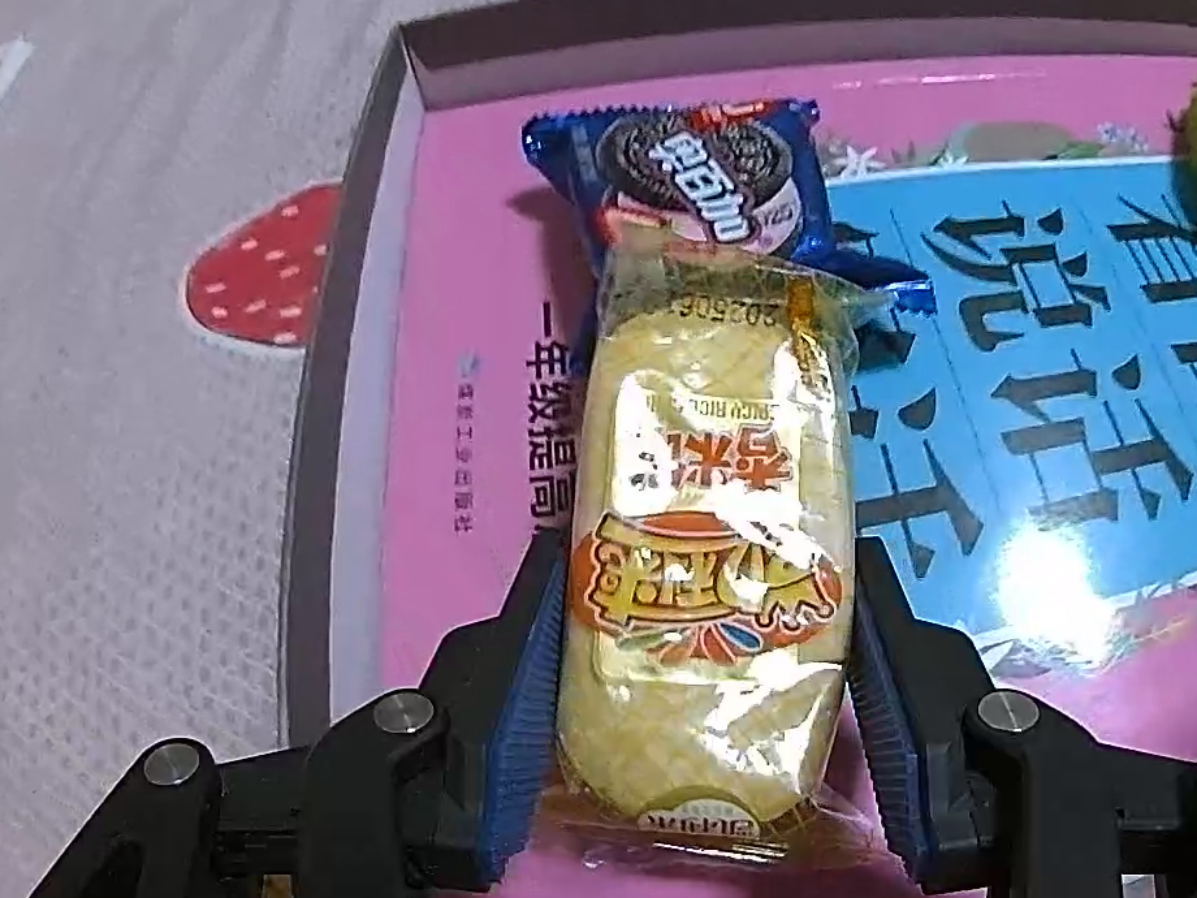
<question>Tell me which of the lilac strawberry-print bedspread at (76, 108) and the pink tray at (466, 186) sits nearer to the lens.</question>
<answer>pink tray</answer>
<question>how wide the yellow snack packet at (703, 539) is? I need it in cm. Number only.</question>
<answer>4.0</answer>
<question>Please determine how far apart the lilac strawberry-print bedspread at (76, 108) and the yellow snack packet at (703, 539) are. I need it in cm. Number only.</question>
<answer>29.4</answer>
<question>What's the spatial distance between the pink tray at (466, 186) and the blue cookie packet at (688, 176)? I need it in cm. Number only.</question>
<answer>6.6</answer>
